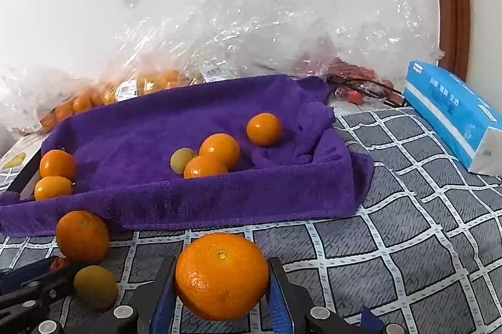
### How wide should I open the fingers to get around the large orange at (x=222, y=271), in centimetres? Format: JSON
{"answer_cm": 3.9}

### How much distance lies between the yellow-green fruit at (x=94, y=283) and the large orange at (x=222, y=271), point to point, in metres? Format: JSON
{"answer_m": 0.091}

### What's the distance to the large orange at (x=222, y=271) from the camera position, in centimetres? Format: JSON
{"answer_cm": 9.8}

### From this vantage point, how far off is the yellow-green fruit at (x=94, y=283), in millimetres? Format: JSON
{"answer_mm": 139}

